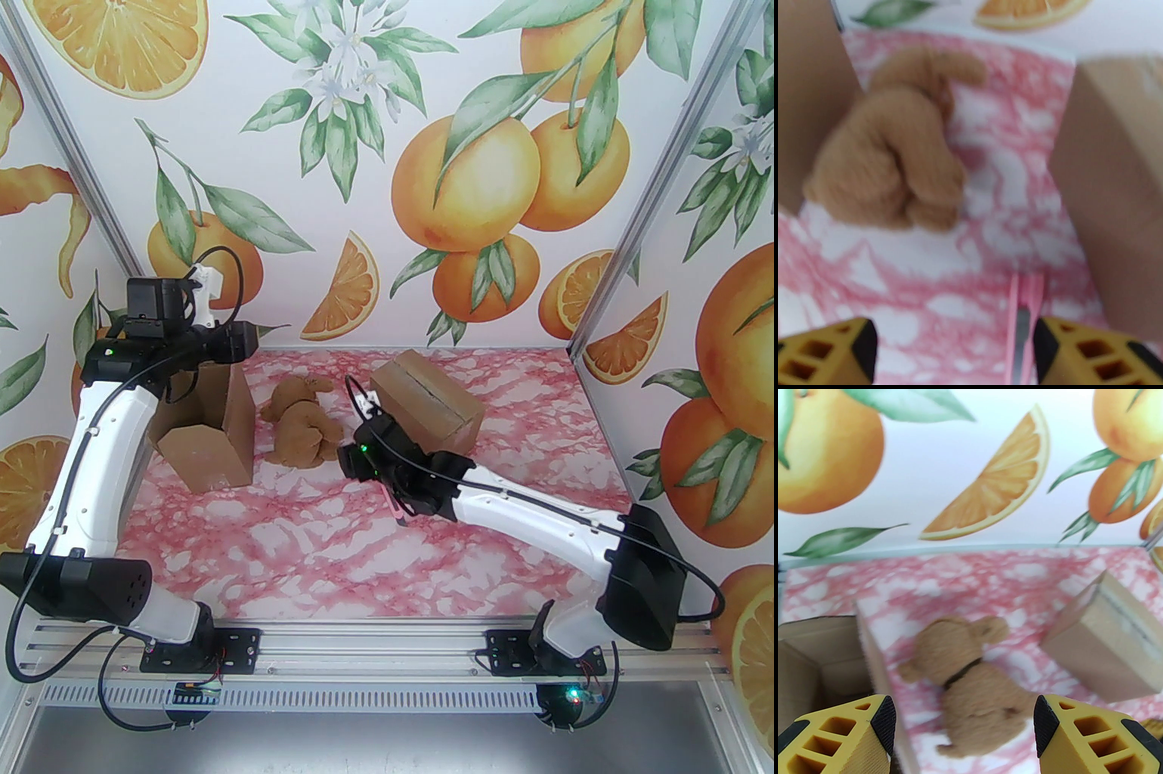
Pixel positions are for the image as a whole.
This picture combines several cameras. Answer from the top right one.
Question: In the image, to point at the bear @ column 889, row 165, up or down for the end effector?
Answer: Up

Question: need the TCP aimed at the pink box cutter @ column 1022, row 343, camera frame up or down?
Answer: Down

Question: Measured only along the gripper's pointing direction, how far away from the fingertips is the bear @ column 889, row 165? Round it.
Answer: 5 inches

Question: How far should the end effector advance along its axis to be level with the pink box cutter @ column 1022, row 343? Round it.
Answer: 4 inches

